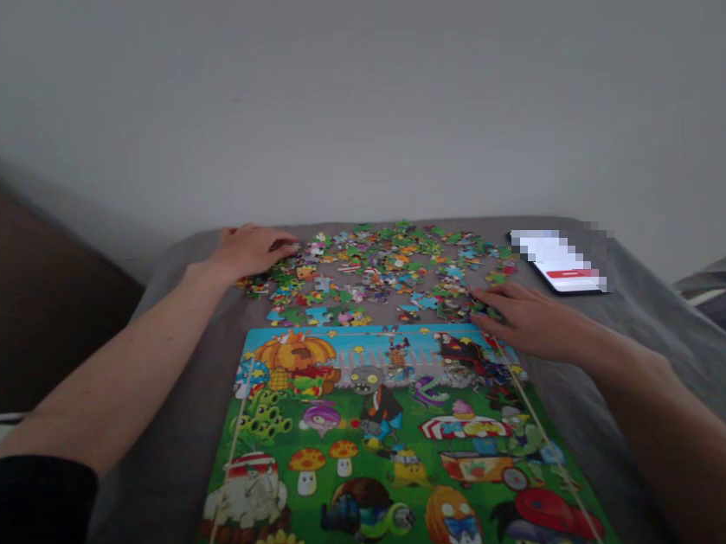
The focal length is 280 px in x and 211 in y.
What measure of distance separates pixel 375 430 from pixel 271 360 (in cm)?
13.4

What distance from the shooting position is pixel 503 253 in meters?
0.44

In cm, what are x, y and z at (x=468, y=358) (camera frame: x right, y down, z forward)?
(11.3, 12.5, 30.3)

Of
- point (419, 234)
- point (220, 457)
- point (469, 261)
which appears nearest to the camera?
point (220, 457)

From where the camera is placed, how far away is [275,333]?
1.024 ft

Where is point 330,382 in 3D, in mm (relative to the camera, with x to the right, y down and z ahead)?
(-34, 149, 271)

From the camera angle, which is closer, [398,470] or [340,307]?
[398,470]

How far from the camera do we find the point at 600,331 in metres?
0.23

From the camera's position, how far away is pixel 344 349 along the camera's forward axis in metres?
0.30

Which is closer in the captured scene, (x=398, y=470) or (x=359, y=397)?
(x=398, y=470)

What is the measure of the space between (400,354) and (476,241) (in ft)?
0.91

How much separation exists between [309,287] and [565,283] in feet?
1.10

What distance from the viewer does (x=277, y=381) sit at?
26.9 centimetres

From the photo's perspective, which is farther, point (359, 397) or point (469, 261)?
point (469, 261)

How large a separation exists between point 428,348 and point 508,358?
0.08 m

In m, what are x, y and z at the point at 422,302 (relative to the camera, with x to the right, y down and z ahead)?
(0.074, 0.053, 0.359)

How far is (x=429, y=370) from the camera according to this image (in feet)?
0.94

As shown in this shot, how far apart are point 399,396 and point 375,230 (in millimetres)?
321

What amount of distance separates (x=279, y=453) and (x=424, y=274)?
0.31m

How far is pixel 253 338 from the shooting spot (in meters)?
0.30

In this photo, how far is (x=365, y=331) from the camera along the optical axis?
0.32 m

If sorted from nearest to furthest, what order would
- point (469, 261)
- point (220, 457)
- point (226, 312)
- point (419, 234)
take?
point (220, 457) < point (226, 312) < point (469, 261) < point (419, 234)

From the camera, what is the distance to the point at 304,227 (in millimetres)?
468
